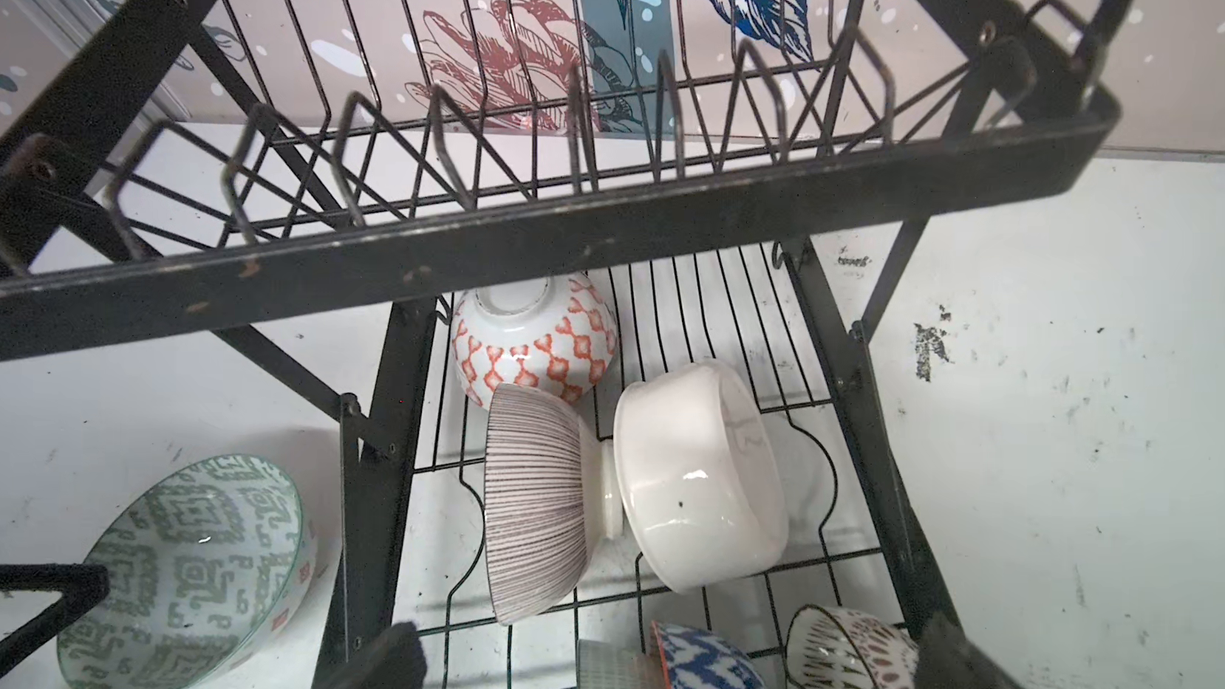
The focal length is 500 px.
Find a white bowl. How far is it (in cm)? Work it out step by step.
Pixel: (532, 333)
Endpoints: (455, 356), (615, 331)
Size in pixels = √((615 - 455)² + (356 - 331)²) = 162 px
True size ≈ 10.3 cm
Depth = focal length × true size / size in pixels = 500 × 10.3 / 162 = 31.8 cm
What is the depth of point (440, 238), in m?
0.10
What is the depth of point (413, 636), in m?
0.09
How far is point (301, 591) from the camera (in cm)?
28.1
